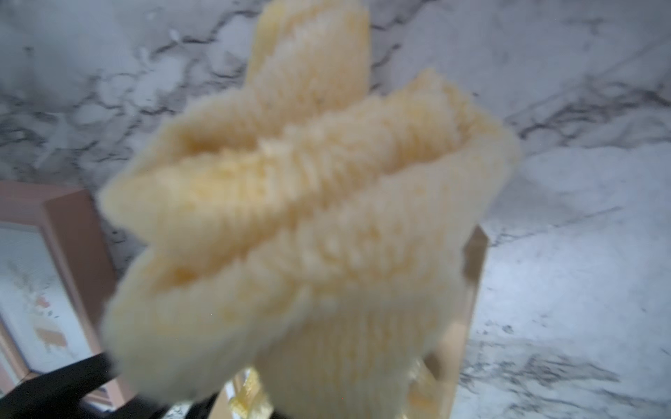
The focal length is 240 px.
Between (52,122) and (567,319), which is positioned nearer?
(567,319)

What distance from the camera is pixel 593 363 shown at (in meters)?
0.114

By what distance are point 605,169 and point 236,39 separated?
0.151 meters

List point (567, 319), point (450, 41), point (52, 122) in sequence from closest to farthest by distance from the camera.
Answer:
point (450, 41), point (567, 319), point (52, 122)

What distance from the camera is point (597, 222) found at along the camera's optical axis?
9.4cm

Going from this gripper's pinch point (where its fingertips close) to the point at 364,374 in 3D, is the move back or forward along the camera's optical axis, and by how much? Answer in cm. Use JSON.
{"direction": "back", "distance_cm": 4.0}

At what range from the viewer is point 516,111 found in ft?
0.285

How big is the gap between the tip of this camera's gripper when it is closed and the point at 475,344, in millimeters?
84

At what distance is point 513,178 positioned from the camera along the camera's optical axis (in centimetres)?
9.4

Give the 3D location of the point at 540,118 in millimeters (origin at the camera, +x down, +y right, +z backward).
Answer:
(-29, 78, -86)

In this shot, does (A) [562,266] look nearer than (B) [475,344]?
Yes

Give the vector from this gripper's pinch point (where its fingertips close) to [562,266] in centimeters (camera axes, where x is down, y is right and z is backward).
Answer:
(-2.6, 10.1, -0.6)

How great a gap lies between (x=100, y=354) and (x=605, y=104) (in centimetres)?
24.2

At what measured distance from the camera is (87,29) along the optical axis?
109 mm

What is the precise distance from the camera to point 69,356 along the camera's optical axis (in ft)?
0.632

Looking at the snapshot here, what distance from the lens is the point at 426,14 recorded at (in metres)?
0.083

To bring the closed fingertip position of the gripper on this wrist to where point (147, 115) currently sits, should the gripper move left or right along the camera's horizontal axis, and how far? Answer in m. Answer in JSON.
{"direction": "left", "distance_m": 0.091}

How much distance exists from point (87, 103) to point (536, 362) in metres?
0.264

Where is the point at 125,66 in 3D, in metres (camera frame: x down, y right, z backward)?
(-0.061, -0.096, -0.112)

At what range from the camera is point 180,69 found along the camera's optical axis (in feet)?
0.350

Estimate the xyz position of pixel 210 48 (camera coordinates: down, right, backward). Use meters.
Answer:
(-0.063, -0.050, -0.101)

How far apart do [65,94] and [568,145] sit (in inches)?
9.18

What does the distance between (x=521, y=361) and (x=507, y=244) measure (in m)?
0.066

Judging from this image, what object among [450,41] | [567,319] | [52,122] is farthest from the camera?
[52,122]

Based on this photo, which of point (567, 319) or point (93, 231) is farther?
point (93, 231)

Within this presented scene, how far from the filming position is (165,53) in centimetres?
10.6

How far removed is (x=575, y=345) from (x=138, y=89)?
9.47 inches
